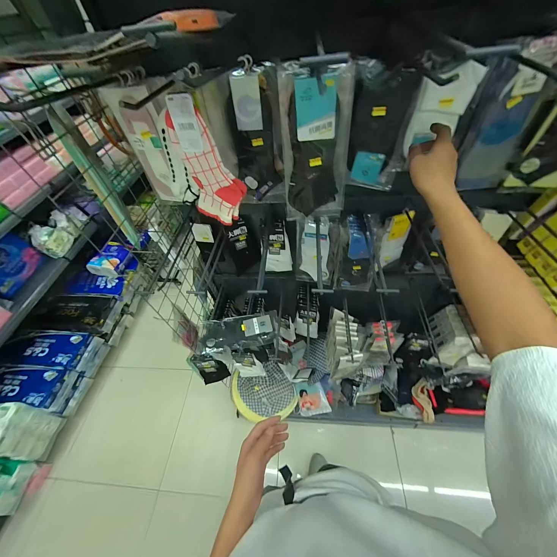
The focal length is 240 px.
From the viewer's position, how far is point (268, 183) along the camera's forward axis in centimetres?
56.4

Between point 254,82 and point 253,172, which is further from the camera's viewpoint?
point 253,172

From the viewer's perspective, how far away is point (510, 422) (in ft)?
0.748

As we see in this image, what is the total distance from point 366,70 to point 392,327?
72.6cm

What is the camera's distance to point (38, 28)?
36.7cm

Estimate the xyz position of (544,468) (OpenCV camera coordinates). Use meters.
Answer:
(0.206, 0.147, 0.185)

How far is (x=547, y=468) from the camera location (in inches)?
7.21

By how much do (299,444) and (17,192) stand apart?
2.295 metres

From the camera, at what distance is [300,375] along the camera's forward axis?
125.2cm

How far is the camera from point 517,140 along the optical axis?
47.7cm

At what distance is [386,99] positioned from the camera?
0.418 metres

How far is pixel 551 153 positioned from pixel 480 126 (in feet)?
0.501

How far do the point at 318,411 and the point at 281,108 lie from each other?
1.309 metres

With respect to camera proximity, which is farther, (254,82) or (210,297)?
(210,297)

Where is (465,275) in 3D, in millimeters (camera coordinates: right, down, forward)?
(254, -4, 325)

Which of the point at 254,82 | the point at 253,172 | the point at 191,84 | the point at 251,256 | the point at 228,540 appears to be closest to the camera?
the point at 191,84

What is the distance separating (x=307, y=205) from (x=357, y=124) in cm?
17.5

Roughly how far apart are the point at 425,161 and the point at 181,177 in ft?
1.439

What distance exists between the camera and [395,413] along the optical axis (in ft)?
3.972

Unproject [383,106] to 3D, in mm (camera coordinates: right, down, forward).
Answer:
(185, -303, 421)

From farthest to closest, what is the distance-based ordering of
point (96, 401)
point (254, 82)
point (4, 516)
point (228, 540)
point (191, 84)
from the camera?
point (96, 401)
point (4, 516)
point (254, 82)
point (228, 540)
point (191, 84)

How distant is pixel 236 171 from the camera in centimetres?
53.9

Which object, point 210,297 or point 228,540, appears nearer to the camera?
point 228,540
